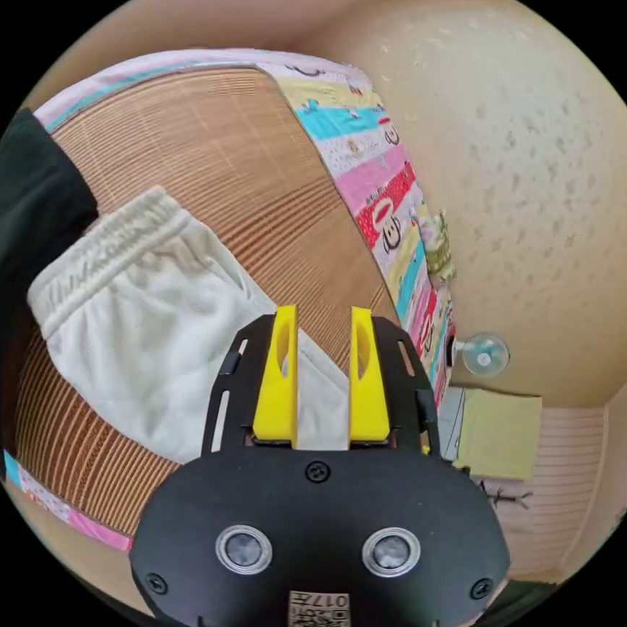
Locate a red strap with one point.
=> Not in the image.
